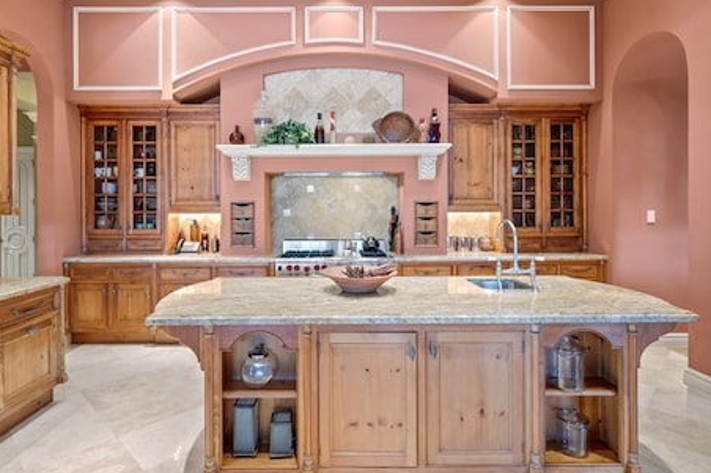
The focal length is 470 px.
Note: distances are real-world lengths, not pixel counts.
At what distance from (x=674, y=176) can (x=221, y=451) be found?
5085 millimetres

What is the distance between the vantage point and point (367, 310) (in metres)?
2.16

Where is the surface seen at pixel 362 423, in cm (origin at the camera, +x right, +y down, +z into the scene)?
(3, 88, 225)

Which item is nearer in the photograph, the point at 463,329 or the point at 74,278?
the point at 463,329

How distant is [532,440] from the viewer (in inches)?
88.8

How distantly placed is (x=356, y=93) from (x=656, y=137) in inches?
125

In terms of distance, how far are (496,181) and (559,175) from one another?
75 cm

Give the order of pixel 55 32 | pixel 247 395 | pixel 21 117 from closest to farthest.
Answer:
1. pixel 247 395
2. pixel 55 32
3. pixel 21 117

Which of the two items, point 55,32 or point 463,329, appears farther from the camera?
point 55,32

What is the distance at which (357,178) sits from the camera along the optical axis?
17.4ft

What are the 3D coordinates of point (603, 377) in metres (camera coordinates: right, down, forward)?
(1.25, 0.71, 2.47)

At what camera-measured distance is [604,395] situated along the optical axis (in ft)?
7.50

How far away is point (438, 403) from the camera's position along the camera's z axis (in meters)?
2.25

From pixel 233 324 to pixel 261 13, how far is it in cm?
390

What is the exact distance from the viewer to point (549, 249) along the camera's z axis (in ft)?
17.7

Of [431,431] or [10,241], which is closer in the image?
[431,431]

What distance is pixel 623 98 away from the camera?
16.1ft

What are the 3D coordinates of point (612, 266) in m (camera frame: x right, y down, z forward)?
(2.68, 0.30, 5.02)

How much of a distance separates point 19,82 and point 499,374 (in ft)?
20.2

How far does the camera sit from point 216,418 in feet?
7.17

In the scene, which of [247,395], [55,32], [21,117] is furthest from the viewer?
[21,117]

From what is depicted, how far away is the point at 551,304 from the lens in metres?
2.28

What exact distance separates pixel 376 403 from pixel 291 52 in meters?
3.85
